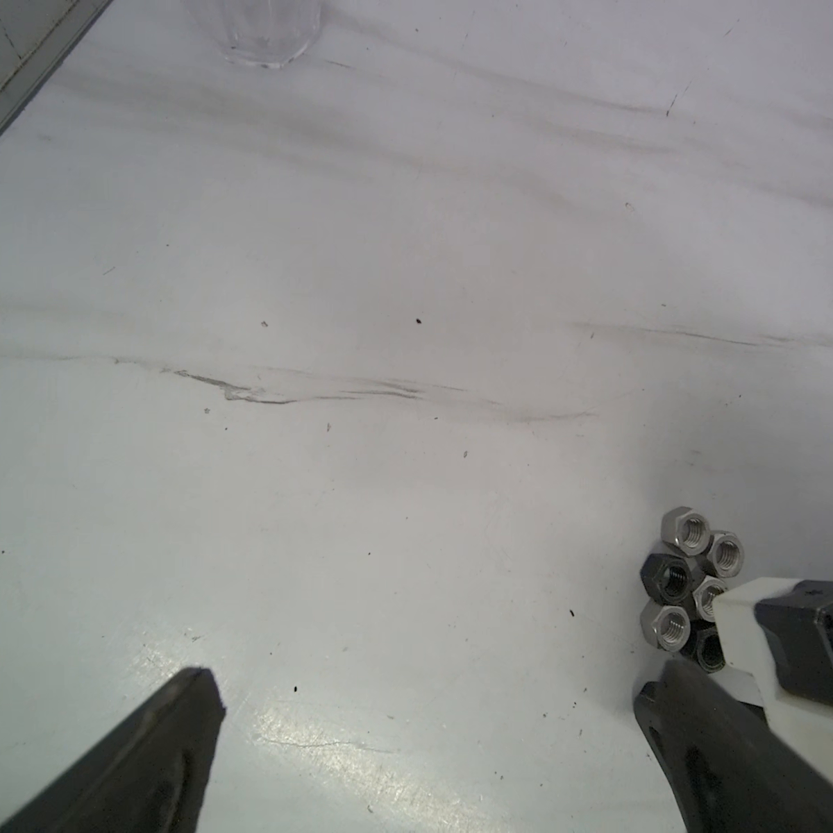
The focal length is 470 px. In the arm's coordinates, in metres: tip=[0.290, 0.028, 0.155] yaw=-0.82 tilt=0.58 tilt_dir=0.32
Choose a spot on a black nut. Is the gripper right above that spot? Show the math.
Black nut: at (667, 574)
Where the gripper would land: (343, 544)
Error right in the image ≈ 0.186 m
Error up in the image ≈ -0.025 m
Image right, in the arm's axes = (cos(yaw), sin(yaw)) = (cos(-0.82), sin(-0.82)) = (0.682, -0.731)
Image up, in the arm's axes = (-sin(yaw), cos(yaw)) = (0.731, 0.682)
Move = error right × image right + error up × image up = 0.186 × (0.682, -0.731) + (-0.025) × (0.731, 0.682) = (0.109, -0.153) m
New position = tip + move = (0.290, 0.028) + (0.109, -0.153) = (0.399, -0.125) m
Length of the move = √(0.109² + (-0.153)²) = 0.188 m
Lined up (within 0.02 m)? 0.188 ≥ 0.02, so no
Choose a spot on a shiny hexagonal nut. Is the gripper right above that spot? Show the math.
Shiny hexagonal nut: at (686, 530)
Where the gripper would land: (343, 544)
Error right in the image ≈ 0.199 m
Error up in the image ≈ -0.002 m
Image right, in the arm's axes = (cos(yaw), sin(yaw)) = (cos(-0.82), sin(-0.82)) = (0.682, -0.731)
Image up, in the arm's axes = (-sin(yaw), cos(yaw)) = (0.731, 0.682)
Move = error right × image right + error up × image up = 0.199 × (0.682, -0.731) + (-0.002) × (0.731, 0.682) = (0.134, -0.147) m
New position = tip + move = (0.290, 0.028) + (0.134, -0.147) = (0.424, -0.119) m
Length of the move = √(0.134² + (-0.147)²) = 0.199 m
Lined up (within 0.02 m)? 0.199 ≥ 0.02, so no
